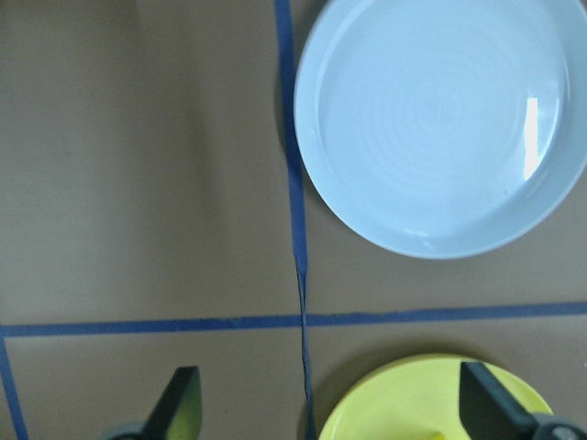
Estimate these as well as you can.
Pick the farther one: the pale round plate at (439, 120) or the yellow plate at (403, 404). the yellow plate
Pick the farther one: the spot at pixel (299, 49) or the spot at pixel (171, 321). the spot at pixel (171, 321)
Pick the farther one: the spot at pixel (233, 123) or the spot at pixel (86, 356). the spot at pixel (86, 356)
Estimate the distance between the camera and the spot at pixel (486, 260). 313 mm
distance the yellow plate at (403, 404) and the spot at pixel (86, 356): 256 mm
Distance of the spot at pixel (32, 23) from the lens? 285 mm
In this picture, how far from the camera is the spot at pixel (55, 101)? 296 mm
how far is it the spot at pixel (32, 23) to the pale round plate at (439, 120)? 282 mm
